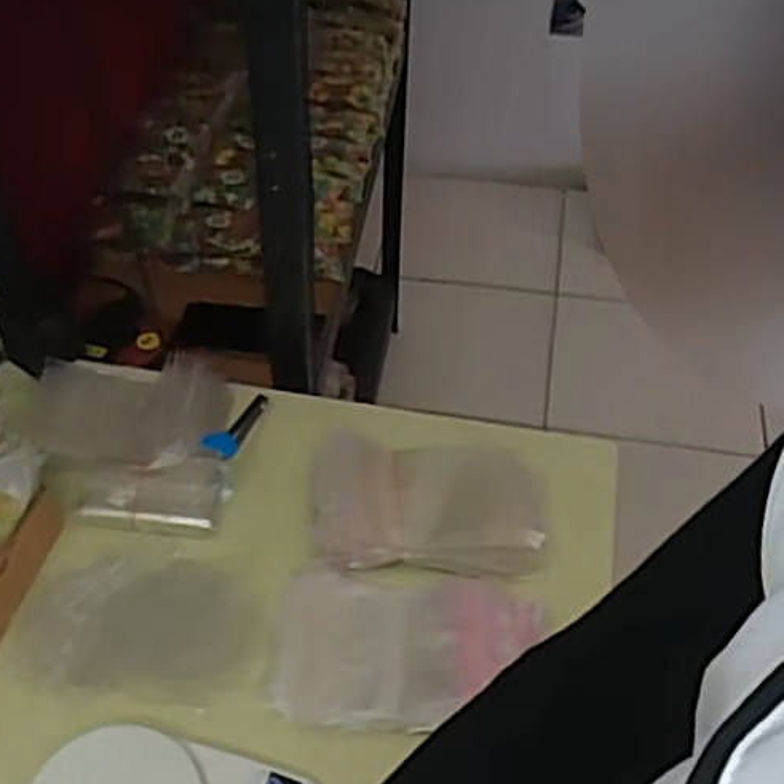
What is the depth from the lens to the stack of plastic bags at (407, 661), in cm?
71.2
